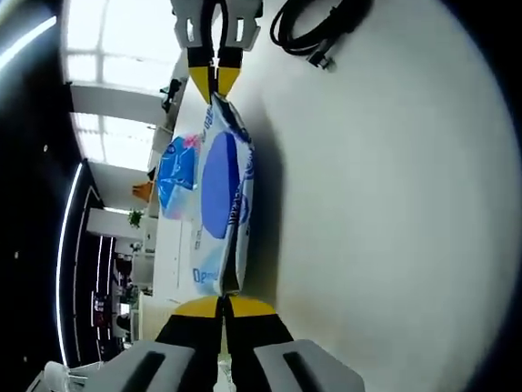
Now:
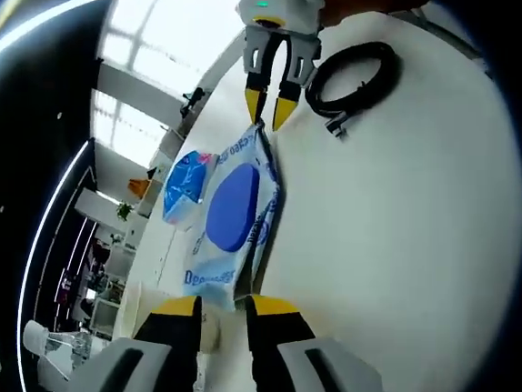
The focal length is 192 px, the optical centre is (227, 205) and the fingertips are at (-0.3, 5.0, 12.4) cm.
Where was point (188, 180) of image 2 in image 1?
[177, 169]
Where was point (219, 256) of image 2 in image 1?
[217, 245]
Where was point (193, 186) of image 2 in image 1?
[184, 173]
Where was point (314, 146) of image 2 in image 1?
[299, 88]
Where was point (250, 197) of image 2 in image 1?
[229, 169]
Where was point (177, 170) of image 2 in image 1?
[164, 162]
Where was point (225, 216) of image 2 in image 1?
[213, 197]
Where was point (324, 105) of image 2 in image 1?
[296, 44]
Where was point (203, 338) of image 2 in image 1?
[223, 341]
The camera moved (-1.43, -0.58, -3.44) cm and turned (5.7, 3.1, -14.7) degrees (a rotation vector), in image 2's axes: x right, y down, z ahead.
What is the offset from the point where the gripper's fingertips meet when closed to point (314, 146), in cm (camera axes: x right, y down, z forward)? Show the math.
Same point in image 1: (299, 88)
Lens distortion: too large to triangulate
Depth ≈ 17.0 cm
Right of the camera ≈ 8.5 cm
Down from the camera ≈ -5.8 cm
From the fingertips = (right, down, depth) - fingertips = (8.5, -5.8, 17.0) - (-0.3, 5.0, 12.4) = (8.8, -10.8, 4.6) cm
Between the fingers? no
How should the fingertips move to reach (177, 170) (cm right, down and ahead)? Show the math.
Same point in image 1: (164, 162)
Lens distortion: too large to triangulate
Depth ≈ 34.9 cm
Right of the camera ≈ -9.4 cm
Down from the camera ≈ -6.6 cm
From the fingertips = (right, down, depth) - fingertips = (-9.4, -6.6, 34.9) - (-0.3, 5.0, 12.4) = (-9.1, -11.6, 22.5) cm
Between the fingers? no
